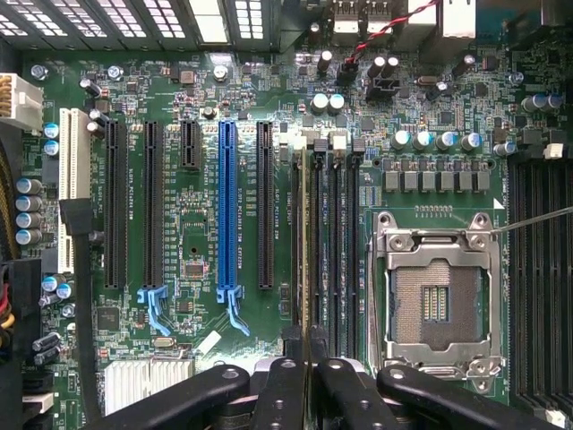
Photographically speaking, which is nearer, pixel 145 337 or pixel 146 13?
pixel 146 13

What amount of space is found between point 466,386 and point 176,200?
193 mm

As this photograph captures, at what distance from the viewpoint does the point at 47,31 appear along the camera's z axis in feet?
0.582

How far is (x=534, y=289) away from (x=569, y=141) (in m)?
0.089

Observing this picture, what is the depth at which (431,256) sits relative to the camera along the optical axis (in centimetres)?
19.4

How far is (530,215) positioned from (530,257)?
24 millimetres

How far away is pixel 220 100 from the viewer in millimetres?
197

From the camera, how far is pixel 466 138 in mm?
195

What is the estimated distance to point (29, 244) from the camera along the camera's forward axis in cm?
18.5

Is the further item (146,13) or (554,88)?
(554,88)

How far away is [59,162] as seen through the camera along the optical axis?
189 mm

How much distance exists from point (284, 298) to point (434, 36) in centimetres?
15.9

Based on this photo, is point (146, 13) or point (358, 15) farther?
point (358, 15)

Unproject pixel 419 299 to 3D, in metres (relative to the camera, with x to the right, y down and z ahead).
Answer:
(0.075, 0.045, 0.196)

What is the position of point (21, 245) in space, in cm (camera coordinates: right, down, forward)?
(-14.4, 1.4, 19.0)

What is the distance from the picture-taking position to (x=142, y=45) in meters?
0.191

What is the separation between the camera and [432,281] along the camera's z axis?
0.196 m

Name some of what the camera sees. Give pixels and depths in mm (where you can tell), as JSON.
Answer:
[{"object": "processor socket", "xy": [439, 296], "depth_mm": 196}, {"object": "ram", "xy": [304, 242]}]
